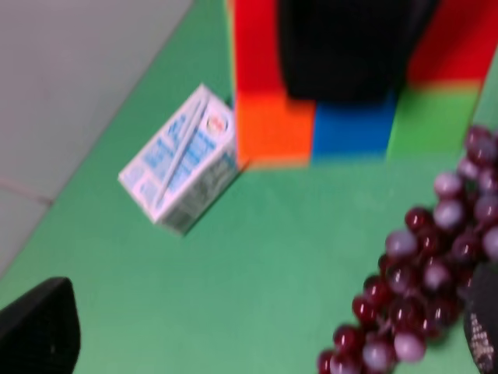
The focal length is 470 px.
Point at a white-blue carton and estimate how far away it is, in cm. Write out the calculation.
Location: (185, 165)
Edge pixels: (157, 133), (221, 192)
Size in the image = sqrt((221 - 157)^2 + (192 - 133)^2) = 87 px
Real size ≈ 7.4 cm
Distance = focal length * real size / size in the image = 470 * 7.4 / 87 = 40.0 cm
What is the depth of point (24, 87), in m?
0.420
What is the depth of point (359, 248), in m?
0.343
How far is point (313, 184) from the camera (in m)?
0.374
